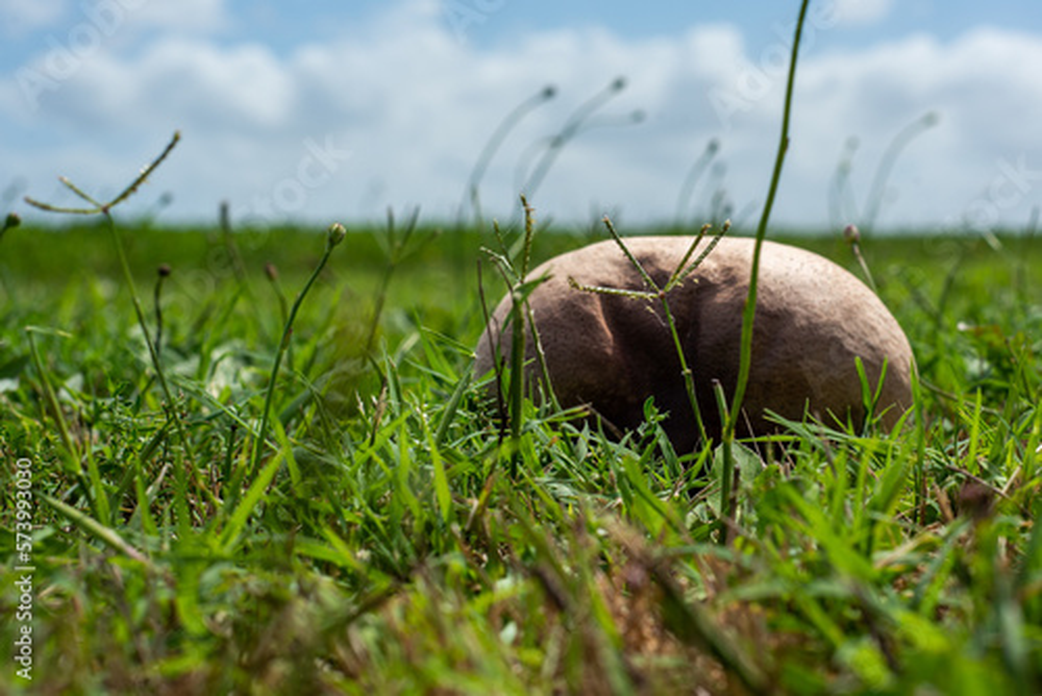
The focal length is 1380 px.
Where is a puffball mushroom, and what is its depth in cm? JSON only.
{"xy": [709, 338], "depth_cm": 45.7}
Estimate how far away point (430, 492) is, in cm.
38.5
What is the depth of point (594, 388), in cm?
45.9
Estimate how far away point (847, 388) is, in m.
0.456
